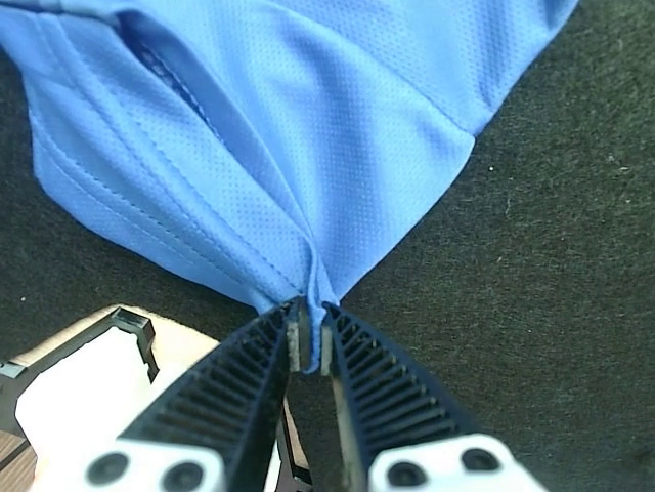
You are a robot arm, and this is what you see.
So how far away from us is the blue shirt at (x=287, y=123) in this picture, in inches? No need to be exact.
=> 5
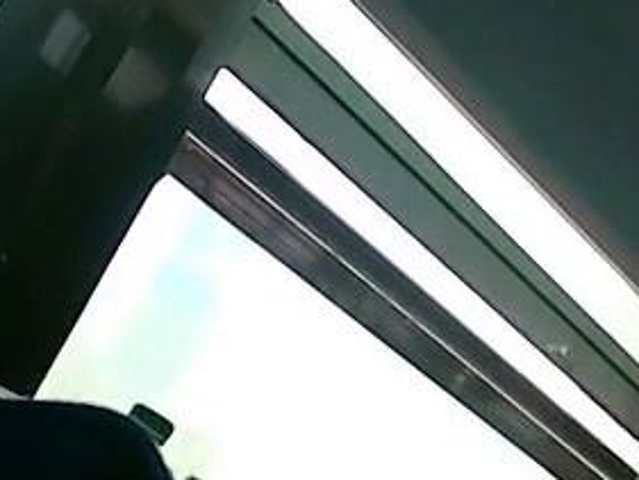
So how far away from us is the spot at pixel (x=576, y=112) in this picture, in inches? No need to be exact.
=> 28
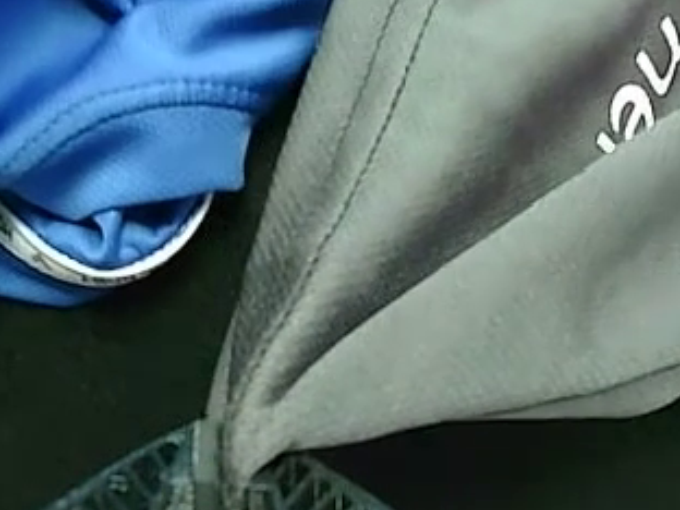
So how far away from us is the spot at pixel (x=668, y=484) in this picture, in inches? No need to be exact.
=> 9
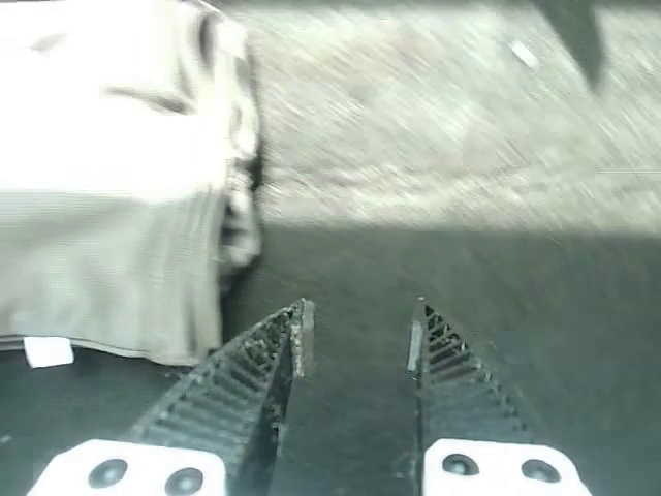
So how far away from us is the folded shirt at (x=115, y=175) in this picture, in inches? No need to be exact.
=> 8
